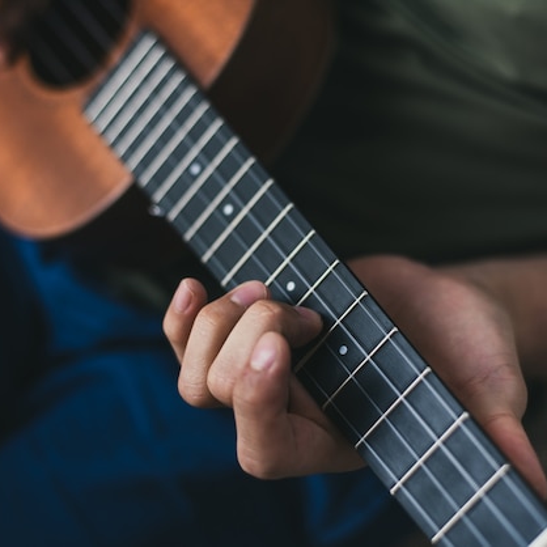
the fret at (124, 87) depth from viewpoint ... 635 mm
nearer the camera, the surface at (224, 199) or the surface at (453, 225) ... the surface at (224, 199)
lens-to-surface at (449, 174) distance ... 695 mm
the surface at (4, 390) range from camera ... 708 mm
distance from the fret at (124, 87) to the surface at (449, 174) ... 163 mm
